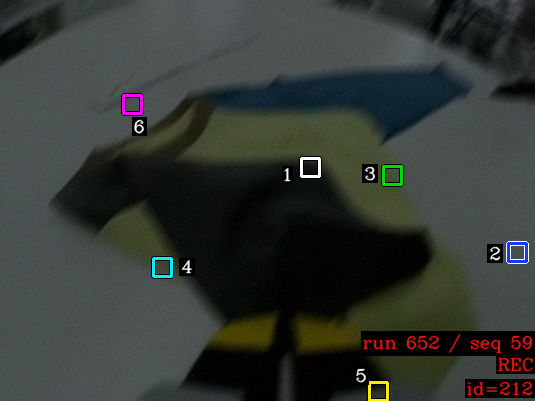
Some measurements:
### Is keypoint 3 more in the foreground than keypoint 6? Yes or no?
Yes

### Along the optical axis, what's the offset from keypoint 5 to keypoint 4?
12.5cm

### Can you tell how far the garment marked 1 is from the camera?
20.5cm

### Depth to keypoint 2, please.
20.1cm

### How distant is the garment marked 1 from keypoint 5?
16.2cm

